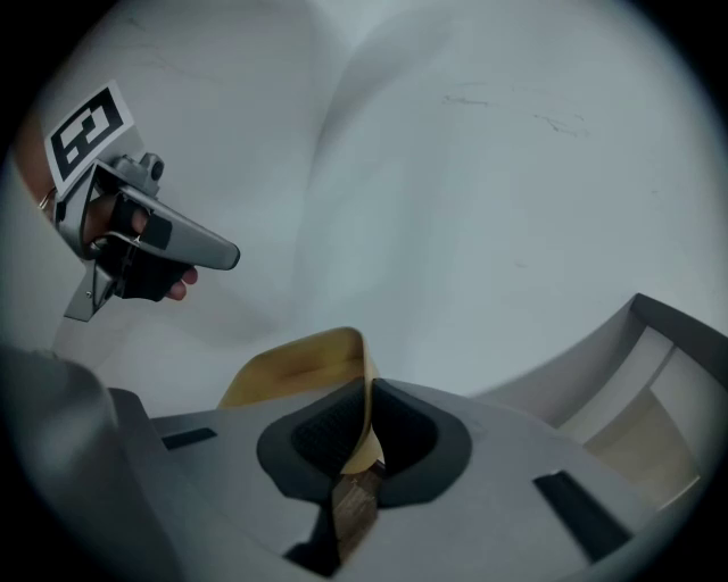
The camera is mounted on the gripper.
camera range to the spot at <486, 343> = 20.7 cm.
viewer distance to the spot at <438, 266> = 22.6 cm.
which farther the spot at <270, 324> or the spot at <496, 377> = The spot at <270, 324>.
